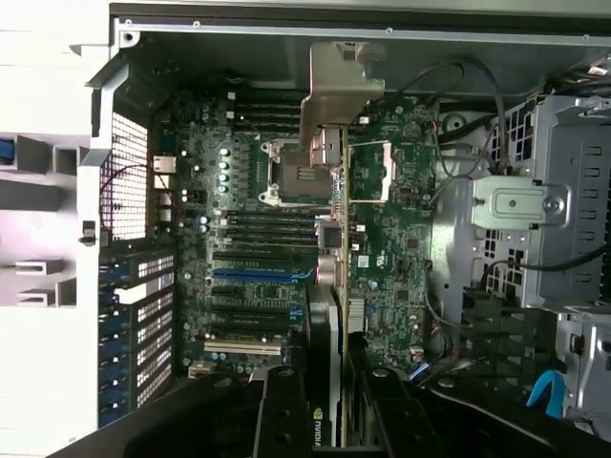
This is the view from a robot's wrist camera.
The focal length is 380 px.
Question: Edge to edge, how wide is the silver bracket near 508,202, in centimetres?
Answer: ~4.8 centimetres

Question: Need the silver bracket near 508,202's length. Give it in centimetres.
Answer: ~8.5 centimetres

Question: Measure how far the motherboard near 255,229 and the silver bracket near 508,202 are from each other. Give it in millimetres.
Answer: ~255 millimetres

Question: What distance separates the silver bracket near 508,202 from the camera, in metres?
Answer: ~0.337 metres

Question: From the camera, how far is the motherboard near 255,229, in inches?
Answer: ~16.6 inches

